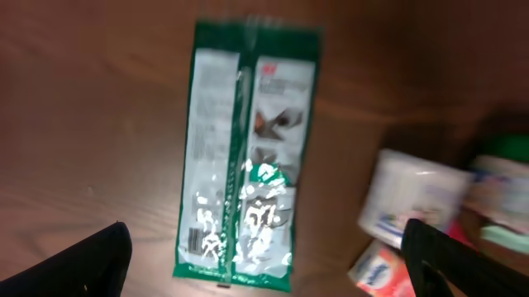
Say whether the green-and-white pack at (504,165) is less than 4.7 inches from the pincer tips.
no
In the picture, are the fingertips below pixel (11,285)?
no
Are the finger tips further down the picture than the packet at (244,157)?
yes
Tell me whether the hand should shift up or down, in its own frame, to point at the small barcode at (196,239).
down
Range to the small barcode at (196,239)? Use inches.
about 12.2 inches
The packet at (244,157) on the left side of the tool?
yes
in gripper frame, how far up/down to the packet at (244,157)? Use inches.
down 2.3 inches
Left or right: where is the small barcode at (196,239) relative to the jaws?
left
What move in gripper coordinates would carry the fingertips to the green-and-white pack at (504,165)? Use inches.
right 9.0 inches, down 1.9 inches and forward 6.0 inches
